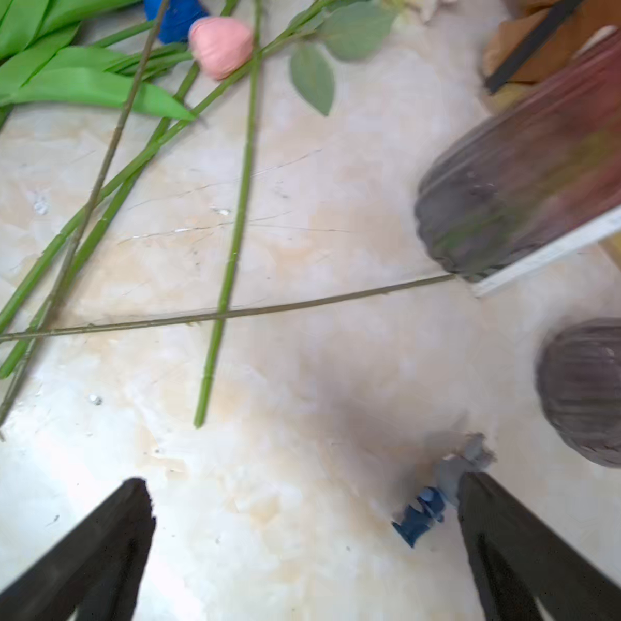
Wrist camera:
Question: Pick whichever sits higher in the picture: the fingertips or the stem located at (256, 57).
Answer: the stem located at (256, 57)

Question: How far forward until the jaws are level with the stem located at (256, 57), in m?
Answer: 0.258

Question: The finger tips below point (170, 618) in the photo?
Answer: no

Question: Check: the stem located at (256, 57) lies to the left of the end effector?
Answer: yes

